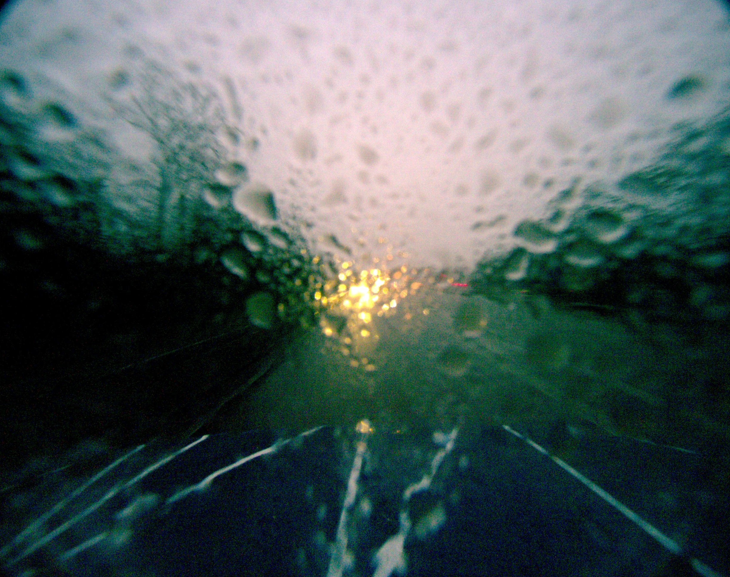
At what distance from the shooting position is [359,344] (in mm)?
7633

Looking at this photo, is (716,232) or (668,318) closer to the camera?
(668,318)

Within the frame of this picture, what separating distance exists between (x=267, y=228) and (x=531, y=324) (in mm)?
36264

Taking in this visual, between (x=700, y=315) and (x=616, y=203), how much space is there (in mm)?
57661

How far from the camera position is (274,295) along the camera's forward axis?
28.1 meters

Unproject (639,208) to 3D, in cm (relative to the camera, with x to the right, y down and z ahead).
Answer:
(4495, -1305, 4415)

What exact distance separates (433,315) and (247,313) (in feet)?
40.8

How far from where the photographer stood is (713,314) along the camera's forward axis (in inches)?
151

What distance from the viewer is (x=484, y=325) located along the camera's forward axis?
33.3 ft

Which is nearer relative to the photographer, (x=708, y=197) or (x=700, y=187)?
(x=708, y=197)

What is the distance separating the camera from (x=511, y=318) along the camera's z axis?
39.9 ft

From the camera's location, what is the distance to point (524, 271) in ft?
136

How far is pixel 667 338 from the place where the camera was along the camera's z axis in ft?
14.7

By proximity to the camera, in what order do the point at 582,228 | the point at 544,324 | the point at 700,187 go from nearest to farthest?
the point at 544,324, the point at 700,187, the point at 582,228

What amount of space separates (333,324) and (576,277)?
31.4 metres

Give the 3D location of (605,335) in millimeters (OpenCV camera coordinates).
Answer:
(7542, 1475, 8461)

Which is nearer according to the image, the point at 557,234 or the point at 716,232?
the point at 716,232

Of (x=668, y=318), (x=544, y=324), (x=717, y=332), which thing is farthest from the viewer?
(x=544, y=324)

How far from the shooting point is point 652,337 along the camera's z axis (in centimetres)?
471

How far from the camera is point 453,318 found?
1246cm

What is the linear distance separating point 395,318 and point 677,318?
9.31 meters

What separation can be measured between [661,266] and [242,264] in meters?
43.9

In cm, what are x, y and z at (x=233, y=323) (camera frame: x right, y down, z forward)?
(-654, 175, 1341)
